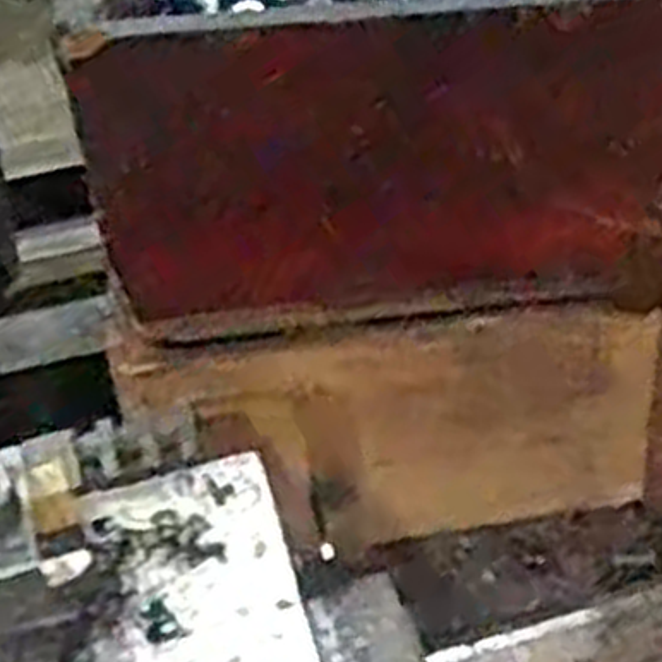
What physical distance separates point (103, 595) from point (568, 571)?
0.995ft

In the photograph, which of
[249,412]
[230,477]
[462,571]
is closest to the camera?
[230,477]

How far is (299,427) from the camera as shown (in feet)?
2.15

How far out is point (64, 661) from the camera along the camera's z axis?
471 mm

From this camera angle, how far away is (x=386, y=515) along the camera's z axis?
692 mm

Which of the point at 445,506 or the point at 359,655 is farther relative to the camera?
the point at 445,506

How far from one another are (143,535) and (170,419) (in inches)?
3.03

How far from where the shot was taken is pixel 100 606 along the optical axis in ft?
1.58

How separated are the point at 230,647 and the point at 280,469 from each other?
0.20 metres

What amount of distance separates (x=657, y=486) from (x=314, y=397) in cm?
19.1

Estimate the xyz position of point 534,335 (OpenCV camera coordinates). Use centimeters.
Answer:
(9.6, 0.2, 64.1)

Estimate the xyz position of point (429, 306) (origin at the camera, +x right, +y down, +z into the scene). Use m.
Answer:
(0.045, -0.011, 0.627)

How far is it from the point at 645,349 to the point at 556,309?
50 millimetres

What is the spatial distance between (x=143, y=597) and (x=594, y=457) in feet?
0.93

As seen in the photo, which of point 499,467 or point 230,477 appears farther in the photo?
point 499,467

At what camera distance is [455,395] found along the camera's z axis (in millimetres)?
658

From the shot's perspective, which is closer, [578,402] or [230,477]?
[230,477]

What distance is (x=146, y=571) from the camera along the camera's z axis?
0.49 m

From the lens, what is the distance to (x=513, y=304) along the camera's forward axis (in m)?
0.63

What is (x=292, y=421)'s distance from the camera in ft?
2.14

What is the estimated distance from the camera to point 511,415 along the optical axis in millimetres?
670

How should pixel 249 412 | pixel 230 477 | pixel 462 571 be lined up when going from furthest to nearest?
pixel 462 571 → pixel 249 412 → pixel 230 477

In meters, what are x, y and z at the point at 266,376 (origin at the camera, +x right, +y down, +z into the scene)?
(-0.029, 0.020, 0.634)
